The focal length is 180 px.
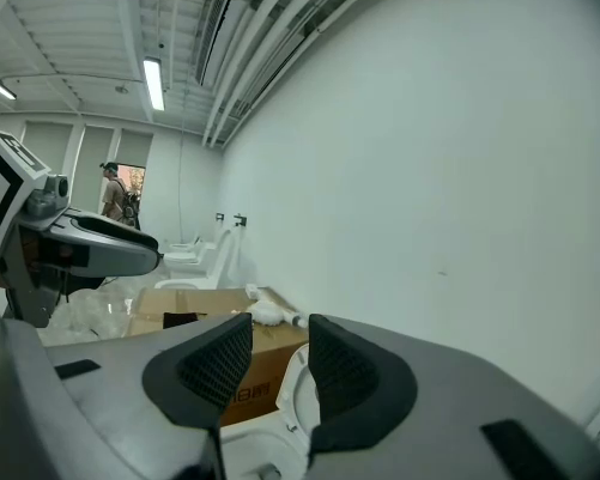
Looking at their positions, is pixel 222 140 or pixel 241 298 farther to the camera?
pixel 222 140

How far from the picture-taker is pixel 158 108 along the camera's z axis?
174.3 cm

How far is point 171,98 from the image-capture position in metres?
1.866

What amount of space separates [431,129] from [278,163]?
3.461ft

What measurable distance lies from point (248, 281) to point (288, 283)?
2.127 ft

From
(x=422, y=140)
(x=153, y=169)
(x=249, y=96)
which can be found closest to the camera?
(x=422, y=140)

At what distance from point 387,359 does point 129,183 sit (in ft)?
13.465

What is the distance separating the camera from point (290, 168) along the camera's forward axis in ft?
3.822

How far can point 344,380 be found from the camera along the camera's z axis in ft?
0.227

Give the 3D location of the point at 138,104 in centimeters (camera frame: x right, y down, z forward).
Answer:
(-265.4, -226.7, 186.3)

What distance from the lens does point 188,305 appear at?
0.768 metres

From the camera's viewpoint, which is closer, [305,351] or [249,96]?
[305,351]

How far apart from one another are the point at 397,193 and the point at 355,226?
208 millimetres

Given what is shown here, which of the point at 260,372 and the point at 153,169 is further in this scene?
the point at 153,169

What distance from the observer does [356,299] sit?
69.0cm

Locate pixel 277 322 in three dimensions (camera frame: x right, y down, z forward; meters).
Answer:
(-0.099, 0.382, 0.796)

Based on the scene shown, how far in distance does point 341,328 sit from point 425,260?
21.73 inches

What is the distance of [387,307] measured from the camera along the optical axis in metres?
0.583

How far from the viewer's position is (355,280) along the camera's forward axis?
0.704 m

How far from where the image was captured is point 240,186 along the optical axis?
2053mm

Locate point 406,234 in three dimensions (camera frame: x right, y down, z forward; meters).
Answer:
(0.347, -0.016, 0.556)

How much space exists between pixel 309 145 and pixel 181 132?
3.287 metres

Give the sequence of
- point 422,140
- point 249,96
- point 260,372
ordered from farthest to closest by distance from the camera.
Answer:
point 249,96
point 260,372
point 422,140
